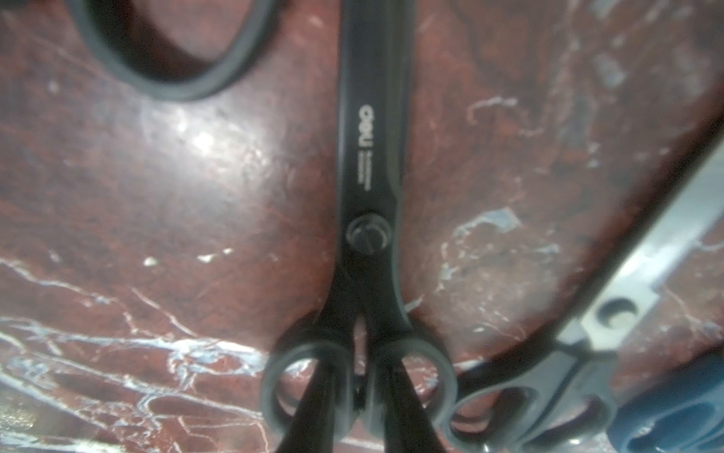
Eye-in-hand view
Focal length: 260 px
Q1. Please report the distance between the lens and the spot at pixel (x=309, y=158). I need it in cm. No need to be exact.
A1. The spot at pixel (x=309, y=158) is at a depth of 6 centimeters.

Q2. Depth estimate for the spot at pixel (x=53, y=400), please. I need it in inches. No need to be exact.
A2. The spot at pixel (x=53, y=400) lies at roughly 4 inches from the camera.

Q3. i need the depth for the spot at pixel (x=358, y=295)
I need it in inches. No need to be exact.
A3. Along the camera's viewing axis, the spot at pixel (x=358, y=295) is 3 inches out.

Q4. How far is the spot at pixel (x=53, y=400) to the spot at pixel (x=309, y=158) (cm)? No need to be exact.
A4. The direct distance between the spot at pixel (x=53, y=400) and the spot at pixel (x=309, y=158) works out to 15 centimeters.

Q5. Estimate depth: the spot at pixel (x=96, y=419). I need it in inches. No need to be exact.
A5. The estimated depth of the spot at pixel (x=96, y=419) from the camera is 4 inches.

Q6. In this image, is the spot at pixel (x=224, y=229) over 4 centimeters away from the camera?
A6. Yep.

